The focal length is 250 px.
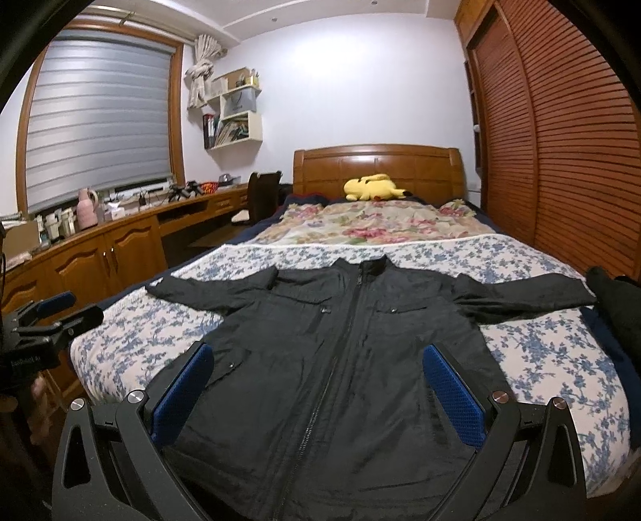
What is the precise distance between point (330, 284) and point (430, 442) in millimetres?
326

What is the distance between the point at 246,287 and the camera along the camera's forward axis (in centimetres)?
46.6

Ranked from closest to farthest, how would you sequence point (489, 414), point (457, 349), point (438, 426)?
point (489, 414)
point (438, 426)
point (457, 349)

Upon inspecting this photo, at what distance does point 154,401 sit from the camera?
6.2 cm

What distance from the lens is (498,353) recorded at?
0.873 ft

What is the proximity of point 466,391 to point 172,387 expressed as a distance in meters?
0.106

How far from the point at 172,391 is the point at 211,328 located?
30.0 centimetres

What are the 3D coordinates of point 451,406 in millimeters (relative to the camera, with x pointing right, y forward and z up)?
(54, 77, -55)

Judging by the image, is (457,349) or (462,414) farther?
(457,349)

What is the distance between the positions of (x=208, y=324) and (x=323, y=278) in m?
0.230

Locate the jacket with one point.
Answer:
(320, 360)

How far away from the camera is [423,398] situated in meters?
0.213

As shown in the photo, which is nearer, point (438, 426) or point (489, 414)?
point (489, 414)

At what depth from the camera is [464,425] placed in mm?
65

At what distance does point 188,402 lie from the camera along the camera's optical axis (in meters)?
0.078

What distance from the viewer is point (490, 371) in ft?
0.755

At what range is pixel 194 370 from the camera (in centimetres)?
8.6

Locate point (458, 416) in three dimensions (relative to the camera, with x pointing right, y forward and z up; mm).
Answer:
(54, 70, -56)
